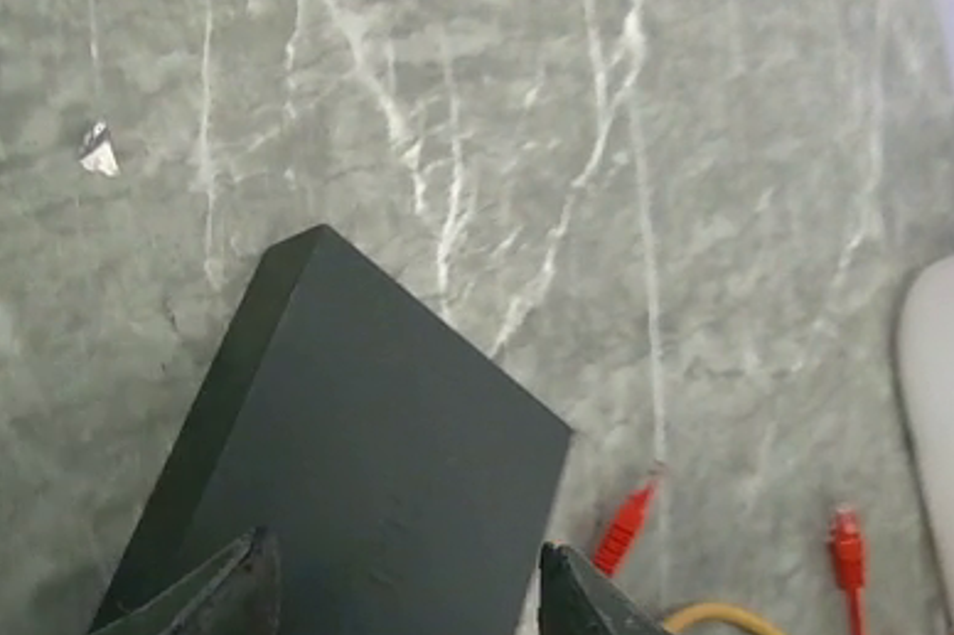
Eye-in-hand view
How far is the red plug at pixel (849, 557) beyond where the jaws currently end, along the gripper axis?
roughly 155 mm

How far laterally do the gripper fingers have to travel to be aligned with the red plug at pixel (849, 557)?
right 184 mm

